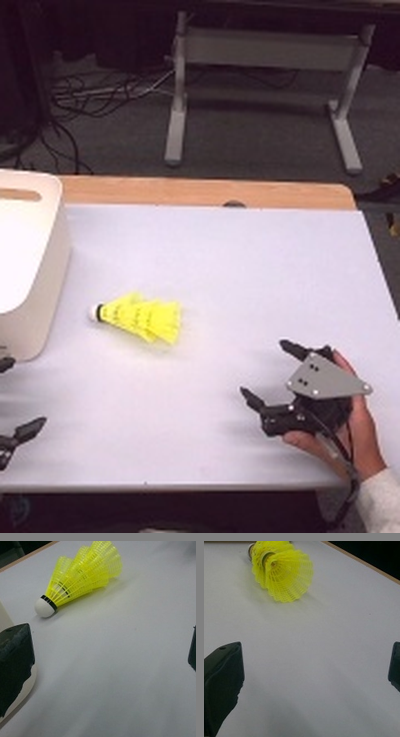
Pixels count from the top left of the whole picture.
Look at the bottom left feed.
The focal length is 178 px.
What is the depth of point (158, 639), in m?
0.185
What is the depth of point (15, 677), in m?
0.080
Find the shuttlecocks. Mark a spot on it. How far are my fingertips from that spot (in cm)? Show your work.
Where the fingertips would meet: at (107, 631), depth ≈ 10.8 cm
Shuttlecocks: at (84, 575), depth ≈ 24.8 cm
Ahead = object depth - fingertip depth = 24.8 - 10.8 = 14.0 cm
Right of the fingertips ≈ -2.6 cm
Down from the fingertips ≈ -8.4 cm
Total distance = √(ahead² + right² + down²) = √(14.0² + (-2.6)² + (-8.4)²) = 16.5 cm
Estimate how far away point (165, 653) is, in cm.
17.1
